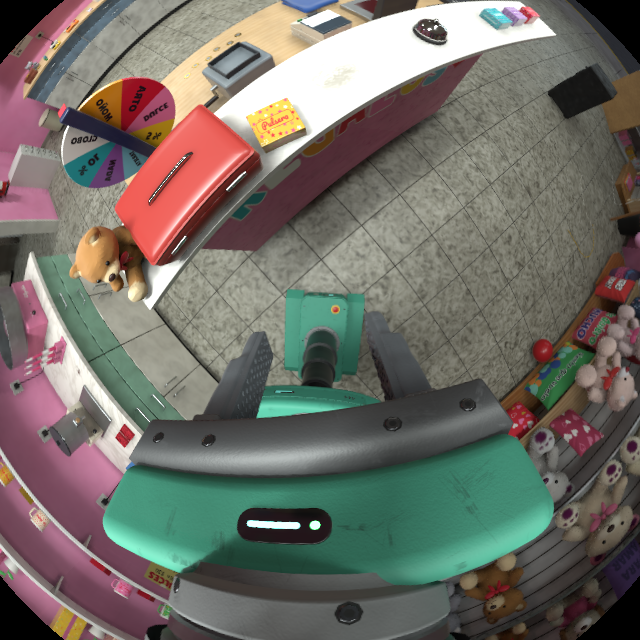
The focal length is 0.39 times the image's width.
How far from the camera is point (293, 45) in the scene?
0.449m

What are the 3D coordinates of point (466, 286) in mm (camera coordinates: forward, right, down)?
(1480, 1006, -230)

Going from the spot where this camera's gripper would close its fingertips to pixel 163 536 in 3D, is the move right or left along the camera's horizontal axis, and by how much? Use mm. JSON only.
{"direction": "left", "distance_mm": 32}

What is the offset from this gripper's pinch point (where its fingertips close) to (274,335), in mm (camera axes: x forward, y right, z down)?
(1477, -302, 94)

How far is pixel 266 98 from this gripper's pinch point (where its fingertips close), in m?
0.470

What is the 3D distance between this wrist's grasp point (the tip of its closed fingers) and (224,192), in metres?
0.309

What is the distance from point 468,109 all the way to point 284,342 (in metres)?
2.258

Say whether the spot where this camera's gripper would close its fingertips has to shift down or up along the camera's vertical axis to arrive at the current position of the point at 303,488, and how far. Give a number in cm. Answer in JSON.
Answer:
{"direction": "down", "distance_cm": 2.5}

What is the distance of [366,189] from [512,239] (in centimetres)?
115.2

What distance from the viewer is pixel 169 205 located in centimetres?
30.6

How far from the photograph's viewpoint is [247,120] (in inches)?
13.30

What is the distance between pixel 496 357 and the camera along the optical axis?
1595mm

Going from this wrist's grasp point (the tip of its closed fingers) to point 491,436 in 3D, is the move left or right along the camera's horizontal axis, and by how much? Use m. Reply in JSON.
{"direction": "right", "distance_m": 0.043}

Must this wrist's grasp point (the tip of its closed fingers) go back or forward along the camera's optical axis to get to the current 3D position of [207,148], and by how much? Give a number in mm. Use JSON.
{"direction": "forward", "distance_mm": 130}

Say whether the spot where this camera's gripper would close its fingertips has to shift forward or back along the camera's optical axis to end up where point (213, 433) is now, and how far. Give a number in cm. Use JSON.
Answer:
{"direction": "back", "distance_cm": 9.0}

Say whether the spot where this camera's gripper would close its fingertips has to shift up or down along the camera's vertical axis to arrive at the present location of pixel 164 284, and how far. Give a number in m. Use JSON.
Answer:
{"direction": "up", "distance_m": 0.081}

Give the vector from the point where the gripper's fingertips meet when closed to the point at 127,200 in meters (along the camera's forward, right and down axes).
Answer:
(0.151, -0.335, -0.219)

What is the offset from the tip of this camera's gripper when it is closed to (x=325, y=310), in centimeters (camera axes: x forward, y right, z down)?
(117.5, 3.2, -6.1)

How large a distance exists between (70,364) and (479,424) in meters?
1.557

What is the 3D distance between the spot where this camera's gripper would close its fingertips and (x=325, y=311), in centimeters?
117.8
